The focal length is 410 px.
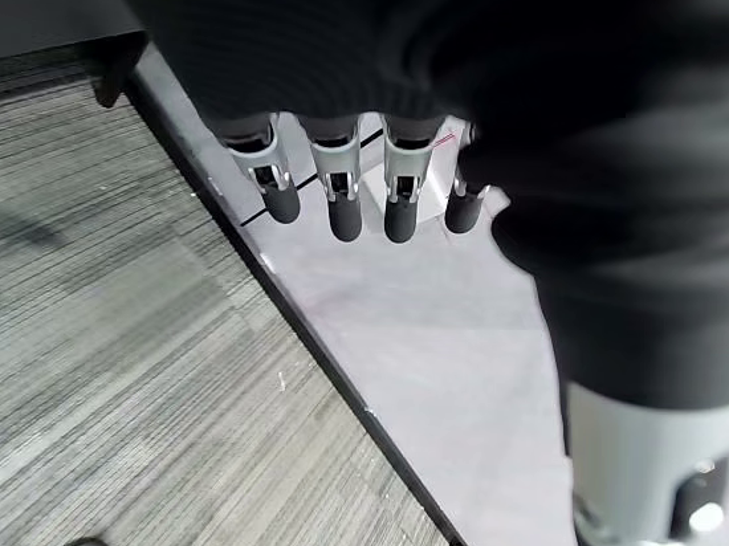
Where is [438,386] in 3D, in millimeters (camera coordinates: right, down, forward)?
(126, 195, 690)

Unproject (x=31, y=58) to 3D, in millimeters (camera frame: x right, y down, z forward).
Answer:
(-447, -287, 583)

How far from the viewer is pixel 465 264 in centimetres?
53.9

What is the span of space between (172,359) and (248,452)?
19.9 cm

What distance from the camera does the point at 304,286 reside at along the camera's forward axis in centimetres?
75.6

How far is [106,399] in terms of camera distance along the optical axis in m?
0.55

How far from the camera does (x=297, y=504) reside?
2.386 ft

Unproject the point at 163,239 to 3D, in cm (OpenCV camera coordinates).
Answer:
(-31.4, -5.2, 66.6)

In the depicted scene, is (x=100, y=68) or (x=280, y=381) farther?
(x=280, y=381)

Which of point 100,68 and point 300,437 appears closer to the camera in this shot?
point 100,68

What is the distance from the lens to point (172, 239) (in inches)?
26.56

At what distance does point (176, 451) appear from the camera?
0.60 meters

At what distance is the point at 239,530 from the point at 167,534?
0.372 feet

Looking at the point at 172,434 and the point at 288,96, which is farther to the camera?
the point at 172,434

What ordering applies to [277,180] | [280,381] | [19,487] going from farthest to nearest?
1. [280,381]
2. [19,487]
3. [277,180]

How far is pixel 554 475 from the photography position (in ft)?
2.12

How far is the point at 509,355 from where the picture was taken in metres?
0.57

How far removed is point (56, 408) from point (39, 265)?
179 mm

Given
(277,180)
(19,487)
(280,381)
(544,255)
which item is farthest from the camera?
(280,381)

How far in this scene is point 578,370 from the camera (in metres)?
0.07

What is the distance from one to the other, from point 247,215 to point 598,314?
72.6cm

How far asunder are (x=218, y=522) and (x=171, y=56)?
71.0cm

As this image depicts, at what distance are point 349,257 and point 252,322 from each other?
0.750ft
